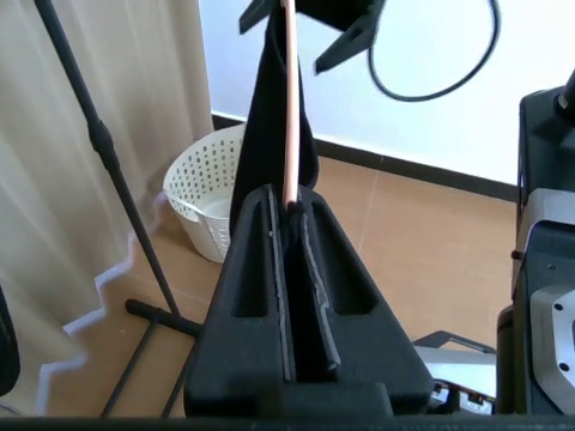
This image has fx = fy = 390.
I'd like the distance from the camera to point (563, 392). Tell me briefly. Measured from the camera, point (563, 392) is 14.2 inches away.
I want to know how far point (96, 372) is from point (524, 234). Tell me briefly. The distance of point (96, 372) from point (524, 234) is about 46.1 inches.
How far does point (96, 372) lie from the point of view of this shot? Tell me briefly. The camera's distance to point (96, 372) comes out to 44.4 inches.
For this image, determine the depth of point (112, 309). Tell me briefly. From the lens, point (112, 309) is about 49.5 inches away.
